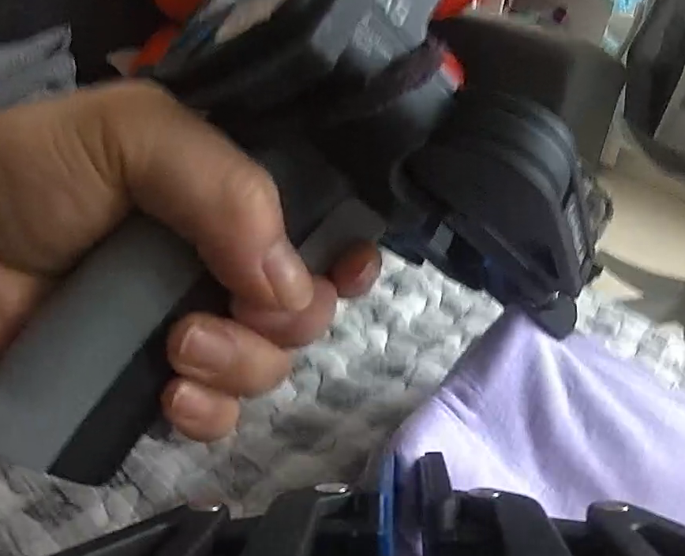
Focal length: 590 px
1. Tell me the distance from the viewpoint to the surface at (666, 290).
Around 96.0 centimetres
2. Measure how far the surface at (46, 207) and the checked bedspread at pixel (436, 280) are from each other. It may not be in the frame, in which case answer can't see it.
can't see it
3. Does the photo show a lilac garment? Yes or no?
Yes
